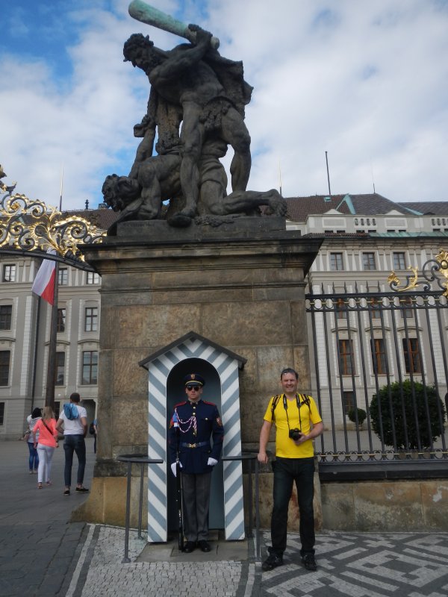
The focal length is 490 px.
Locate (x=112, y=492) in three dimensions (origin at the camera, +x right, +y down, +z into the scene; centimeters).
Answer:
(-125, 216, 546)

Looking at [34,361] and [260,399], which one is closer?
[260,399]

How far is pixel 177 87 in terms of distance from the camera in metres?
7.04

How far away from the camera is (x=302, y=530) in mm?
4348

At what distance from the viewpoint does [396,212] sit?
39031mm

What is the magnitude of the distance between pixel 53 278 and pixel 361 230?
29425 mm

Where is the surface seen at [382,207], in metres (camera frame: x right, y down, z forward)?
(14.36, -8.21, 44.25)

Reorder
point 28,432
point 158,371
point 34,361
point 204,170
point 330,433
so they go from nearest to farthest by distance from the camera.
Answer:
point 158,371, point 204,170, point 28,432, point 330,433, point 34,361

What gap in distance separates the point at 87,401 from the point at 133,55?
34.4 meters

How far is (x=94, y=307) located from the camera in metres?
39.3

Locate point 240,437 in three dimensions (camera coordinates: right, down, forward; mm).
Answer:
(182, 1506, 5285)

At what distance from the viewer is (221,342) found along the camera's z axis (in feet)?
19.2

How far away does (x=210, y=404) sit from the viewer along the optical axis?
195 inches

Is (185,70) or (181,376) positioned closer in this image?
(181,376)

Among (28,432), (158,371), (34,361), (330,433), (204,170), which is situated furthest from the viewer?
(34,361)

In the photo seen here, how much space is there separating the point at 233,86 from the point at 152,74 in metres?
1.19

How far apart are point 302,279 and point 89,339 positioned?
115ft

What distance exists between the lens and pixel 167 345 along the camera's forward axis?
17.9 ft

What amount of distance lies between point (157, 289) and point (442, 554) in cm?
407

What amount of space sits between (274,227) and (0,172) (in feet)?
15.6

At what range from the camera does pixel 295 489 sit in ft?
17.6

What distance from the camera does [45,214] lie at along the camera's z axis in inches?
291

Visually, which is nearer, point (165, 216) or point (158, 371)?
point (158, 371)
